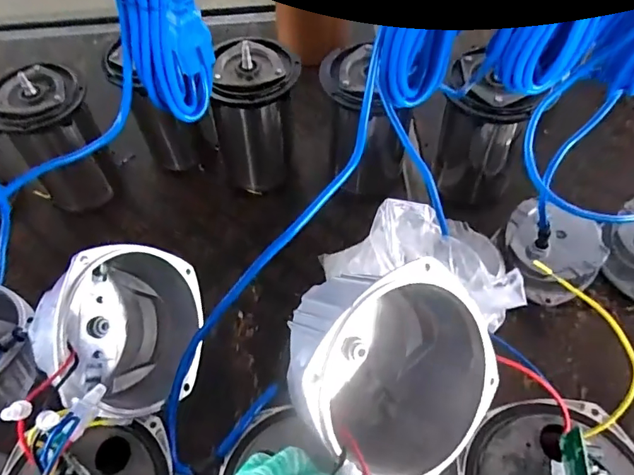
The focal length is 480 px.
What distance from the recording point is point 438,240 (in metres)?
0.582

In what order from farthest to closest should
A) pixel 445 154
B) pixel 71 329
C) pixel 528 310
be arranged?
1. pixel 445 154
2. pixel 528 310
3. pixel 71 329

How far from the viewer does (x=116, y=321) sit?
43.1cm

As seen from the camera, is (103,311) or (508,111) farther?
(508,111)

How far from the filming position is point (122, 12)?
1.242ft

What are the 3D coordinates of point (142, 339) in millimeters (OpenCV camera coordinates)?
(-169, 99, 455)

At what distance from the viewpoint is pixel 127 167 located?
0.873 m

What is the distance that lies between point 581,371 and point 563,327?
0.059m

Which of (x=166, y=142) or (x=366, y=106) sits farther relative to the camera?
(x=166, y=142)

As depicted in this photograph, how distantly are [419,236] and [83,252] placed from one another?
36.7 centimetres

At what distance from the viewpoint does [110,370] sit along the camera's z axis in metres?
0.424

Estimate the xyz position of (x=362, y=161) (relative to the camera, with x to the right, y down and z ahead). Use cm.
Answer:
(6.8, -11.7, 74.5)

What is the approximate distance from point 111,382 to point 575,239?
58.3 cm

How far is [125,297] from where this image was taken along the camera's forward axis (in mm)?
446

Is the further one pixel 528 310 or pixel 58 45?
pixel 58 45

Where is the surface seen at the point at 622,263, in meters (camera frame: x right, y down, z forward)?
(0.399, 0.033, 0.662)

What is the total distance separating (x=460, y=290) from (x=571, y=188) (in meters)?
0.615

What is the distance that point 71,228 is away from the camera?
76.9 cm

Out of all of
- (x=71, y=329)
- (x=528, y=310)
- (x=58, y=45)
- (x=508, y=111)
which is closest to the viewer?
(x=71, y=329)

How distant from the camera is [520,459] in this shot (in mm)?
357

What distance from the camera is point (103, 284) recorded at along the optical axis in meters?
0.430

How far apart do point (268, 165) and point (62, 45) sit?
65.9 cm
